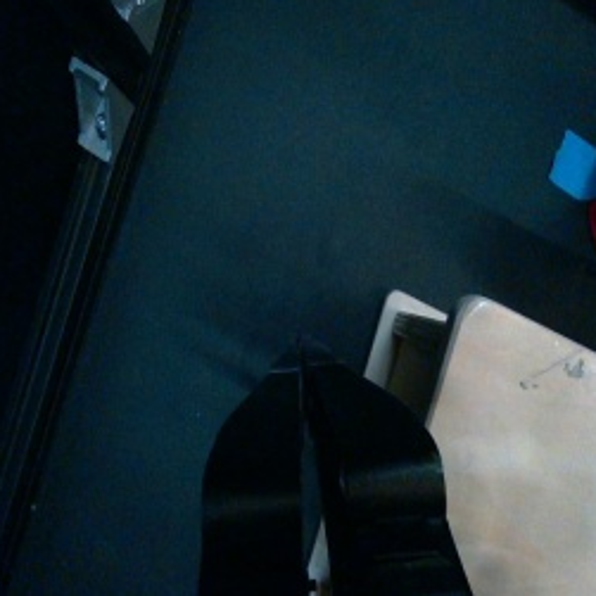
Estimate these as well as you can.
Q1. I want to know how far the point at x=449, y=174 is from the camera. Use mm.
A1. 228mm

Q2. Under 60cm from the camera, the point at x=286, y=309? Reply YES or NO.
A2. YES

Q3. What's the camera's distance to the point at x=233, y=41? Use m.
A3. 0.222m

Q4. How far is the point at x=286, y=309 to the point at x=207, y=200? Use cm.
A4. 6.9cm

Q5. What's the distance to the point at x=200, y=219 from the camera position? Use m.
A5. 0.228m

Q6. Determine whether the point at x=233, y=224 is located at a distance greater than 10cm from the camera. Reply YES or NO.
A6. YES

